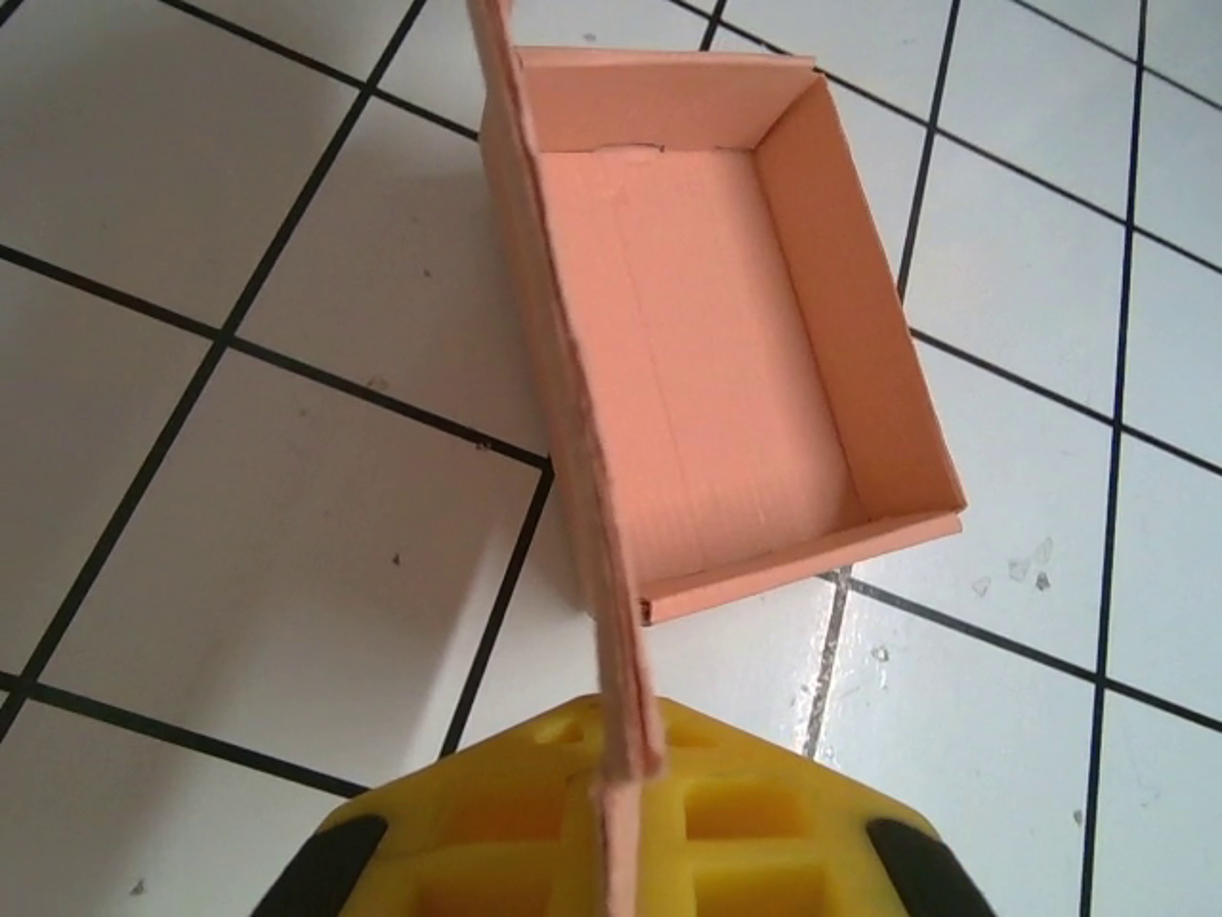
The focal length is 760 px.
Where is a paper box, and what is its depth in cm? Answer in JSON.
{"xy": [707, 287], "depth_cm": 25.3}
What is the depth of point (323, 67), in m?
0.25
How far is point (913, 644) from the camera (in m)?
0.24
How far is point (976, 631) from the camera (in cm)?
24.8
